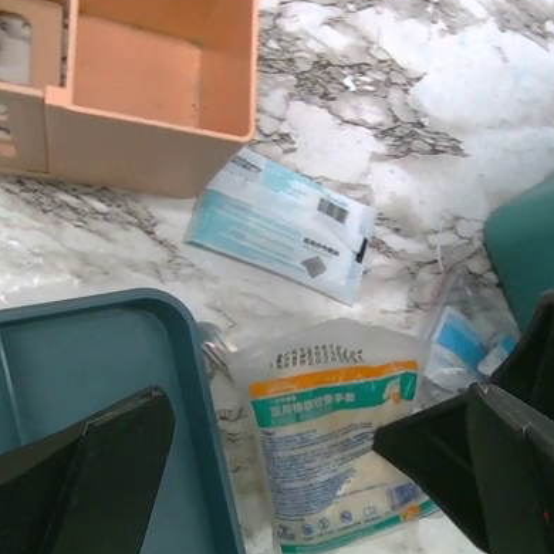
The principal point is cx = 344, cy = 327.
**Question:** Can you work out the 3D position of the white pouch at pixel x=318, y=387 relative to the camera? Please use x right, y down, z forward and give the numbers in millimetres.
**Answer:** (-12, 27, 251)

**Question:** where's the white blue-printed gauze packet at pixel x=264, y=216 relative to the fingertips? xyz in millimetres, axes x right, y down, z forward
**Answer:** (-35, -77, 147)

